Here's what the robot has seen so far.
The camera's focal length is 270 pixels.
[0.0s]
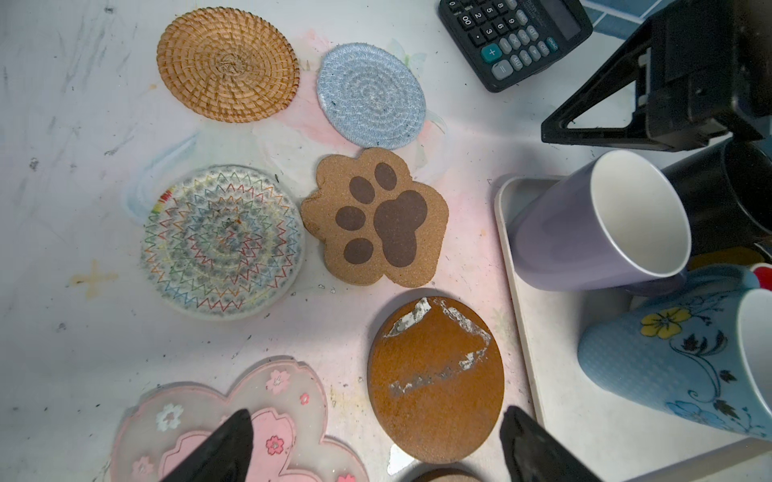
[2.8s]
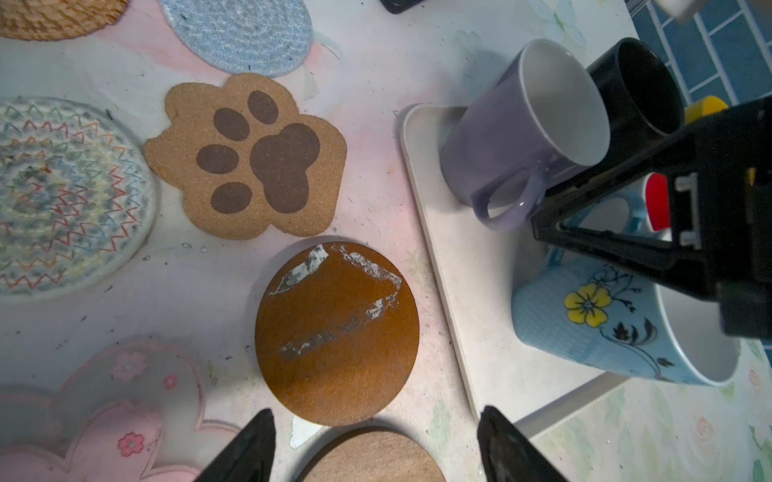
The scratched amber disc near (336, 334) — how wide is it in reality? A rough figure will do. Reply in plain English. About 11 centimeters.
